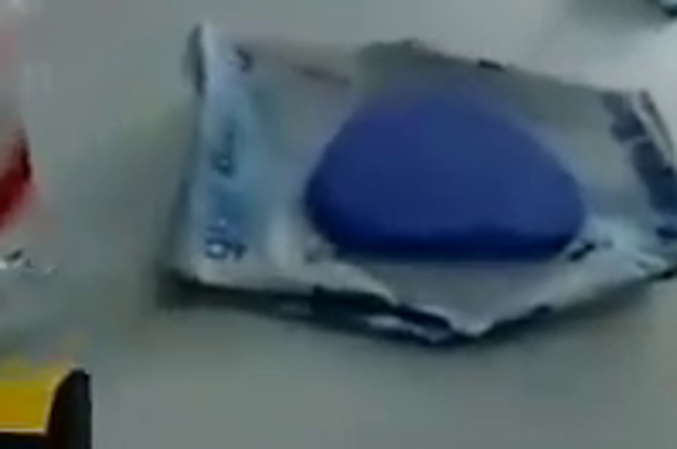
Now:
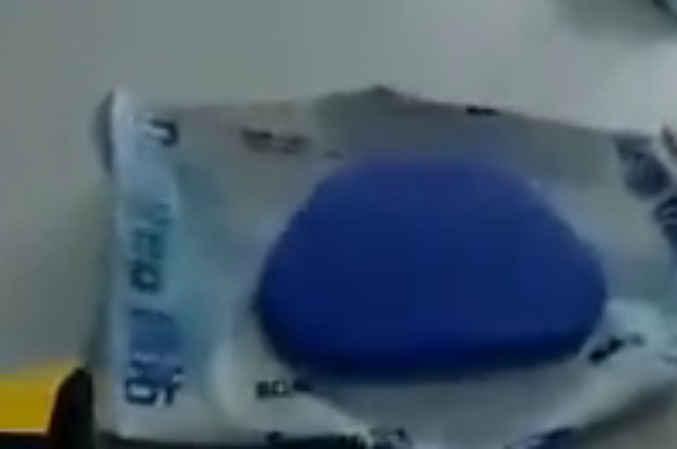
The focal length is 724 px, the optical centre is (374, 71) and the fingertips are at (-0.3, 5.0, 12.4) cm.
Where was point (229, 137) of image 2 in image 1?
[290, 71]
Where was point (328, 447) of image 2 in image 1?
[360, 302]
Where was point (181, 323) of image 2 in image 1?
[247, 201]
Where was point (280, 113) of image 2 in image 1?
[330, 56]
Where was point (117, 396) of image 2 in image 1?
[197, 250]
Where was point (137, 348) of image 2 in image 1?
[214, 215]
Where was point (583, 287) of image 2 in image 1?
[567, 204]
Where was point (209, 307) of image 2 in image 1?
[269, 191]
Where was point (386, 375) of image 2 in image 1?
[404, 254]
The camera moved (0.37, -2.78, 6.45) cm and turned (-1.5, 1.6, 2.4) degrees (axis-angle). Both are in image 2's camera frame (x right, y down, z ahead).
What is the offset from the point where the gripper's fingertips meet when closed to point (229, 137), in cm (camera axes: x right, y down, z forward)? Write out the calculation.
Same point in image 1: (290, 71)
Lens distortion: small
Corrected for the turn = (290, 71) rotated by (1.5, -1.6, -2.4) degrees = (269, 56)
Disparity in y = 56 − 137 = -81 px
Pixels from centre = 56 − 71 = -15 px
Depth = (focal length × move down − pixels from centre × move ahead) ÷ disparity = (724 × (-2.78) − (-15) × 6.45) ÷ (-81) = (-2012.72 − (-96.75)) ÷ (-81) = -1915.97 ÷ (-81) = 23.7 cm
Right of the camera = (x − centre x) × depth ÷ focal length = (229 − 374) × 23.7 ÷ 724 = -4.7 cm
Down from the camera = (y − centre y) × depth ÷ focal length = (137 − 71) × 23.7 ÷ 724 = 2.2 cm
From the fingertips = (right, down, depth) − fingertips = (-4.7, 2.2, 23.7) − (-0.3, 5.0, 12.4) = (-4.4, -2.8, 11.3) cm
Would the fingertips close on that exact spot? no
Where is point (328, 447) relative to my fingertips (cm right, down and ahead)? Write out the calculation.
Same point in image 1: (360, 302)
Lens distortion: too large to triangulate
Estimated depth ≈ 17.6 cm
Right of the camera ≈ -1.3 cm
Down from the camera ≈ 10.1 cm
From the fingertips = (right, down, depth) − fingertips = (-1.3, 10.1, 17.6) − (-0.3, 5.0, 12.4) = (-1.0, 5.1, 5.2) cm
Would the fingertips close on that exact spot? no
